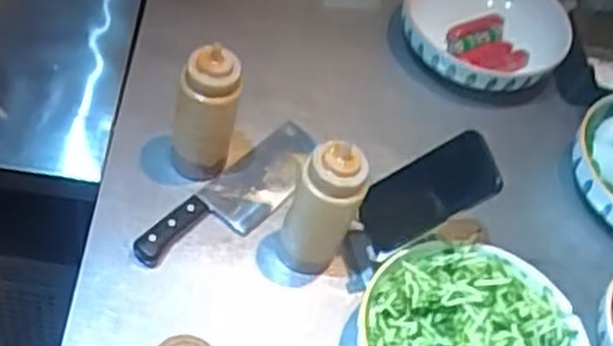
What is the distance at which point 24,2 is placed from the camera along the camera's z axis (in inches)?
40.89

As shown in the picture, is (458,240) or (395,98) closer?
(458,240)

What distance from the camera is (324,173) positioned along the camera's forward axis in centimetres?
77.5

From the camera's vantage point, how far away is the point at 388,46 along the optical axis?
1091 mm

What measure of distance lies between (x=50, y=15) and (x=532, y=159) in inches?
25.76

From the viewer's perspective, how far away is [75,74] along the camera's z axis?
3.165ft

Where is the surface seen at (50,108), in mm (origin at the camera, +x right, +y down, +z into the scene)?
(-303, -77, 926)

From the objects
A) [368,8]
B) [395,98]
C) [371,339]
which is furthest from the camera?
[368,8]

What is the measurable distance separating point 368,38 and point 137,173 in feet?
1.208

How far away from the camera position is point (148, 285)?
0.823 metres

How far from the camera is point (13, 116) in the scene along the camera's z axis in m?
0.913

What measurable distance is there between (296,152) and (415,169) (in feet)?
0.601

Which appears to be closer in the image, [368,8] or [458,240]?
[458,240]

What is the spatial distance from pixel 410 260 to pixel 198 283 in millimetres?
223

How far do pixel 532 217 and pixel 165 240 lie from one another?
454 millimetres

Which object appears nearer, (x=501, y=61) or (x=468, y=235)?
(x=468, y=235)

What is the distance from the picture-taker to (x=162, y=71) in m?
1.031

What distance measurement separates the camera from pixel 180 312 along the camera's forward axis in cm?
82.3

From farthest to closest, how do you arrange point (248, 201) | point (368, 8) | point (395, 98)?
point (368, 8)
point (395, 98)
point (248, 201)

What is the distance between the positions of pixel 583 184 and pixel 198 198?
465 mm

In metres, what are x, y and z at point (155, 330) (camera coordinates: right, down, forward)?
(-0.154, 0.160, 0.800)

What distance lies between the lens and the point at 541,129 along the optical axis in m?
1.090

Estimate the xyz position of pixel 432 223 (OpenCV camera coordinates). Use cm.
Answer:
(13.0, 5.3, 84.8)
